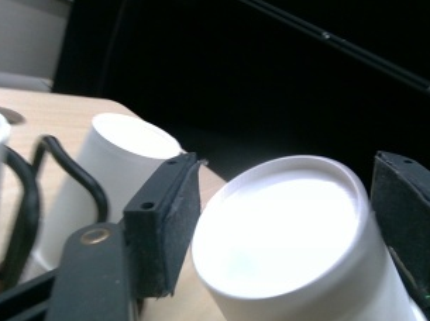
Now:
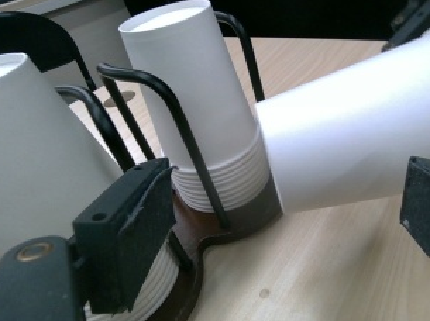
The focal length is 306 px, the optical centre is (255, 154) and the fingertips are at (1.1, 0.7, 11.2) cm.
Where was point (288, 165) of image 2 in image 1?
out of view
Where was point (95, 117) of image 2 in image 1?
[26, 205]
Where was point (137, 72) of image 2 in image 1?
[82, 171]
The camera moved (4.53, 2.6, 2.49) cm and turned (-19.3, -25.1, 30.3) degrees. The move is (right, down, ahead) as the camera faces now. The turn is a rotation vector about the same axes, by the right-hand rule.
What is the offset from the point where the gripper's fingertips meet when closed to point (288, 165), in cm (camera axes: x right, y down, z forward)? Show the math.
Match in image 1: out of view, so can't triangulate
Depth by eye ~ 11.9 cm
Right of the camera = (x - centre x) * depth / focal length = (288 - 255) * 11.9 / 306 = 1.3 cm
Down from the camera = (y - centre y) * depth / focal length = (165 - 154) * 11.9 / 306 = 0.4 cm
Offset = (right, down, depth) - fingertips = (1.3, 0.4, 11.9) - (1.1, 0.7, 11.2) = (0.2, -0.3, 0.7) cm
If I closed now, would that point be between the fingertips? maybe
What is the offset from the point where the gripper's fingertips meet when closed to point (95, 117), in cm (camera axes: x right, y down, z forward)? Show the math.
Match in image 1: (26, 205)
Lens distortion: small
Corrected for the turn = (26, 205) rotated by (19.3, 25.1, -30.3) degrees = (212, 160)
Disparity in x = 212 - 95 = 117 px
Pixels from centre = 212 - 255 = -43 px
Depth = (focal length * move right - pixels from centre * move ahead) / disparity = (306 * 4.53 - (-43) * 2.49) / 117 = (1386.18 - (-107.07)) / 117 = 1493.25 / 117 = 12.8 cm
Right of the camera = (x - centre x) * depth / focal length = (95 - 255) * 12.8 / 306 = -6.7 cm
Down from the camera = (y - centre y) * depth / focal length = (117 - 154) * 12.8 / 306 = -1.5 cm
Offset = (right, down, depth) - fingertips = (-6.7, -1.5, 12.8) - (1.1, 0.7, 11.2) = (-7.8, -2.2, 1.6) cm
If I closed now, would that point be between the fingertips? no
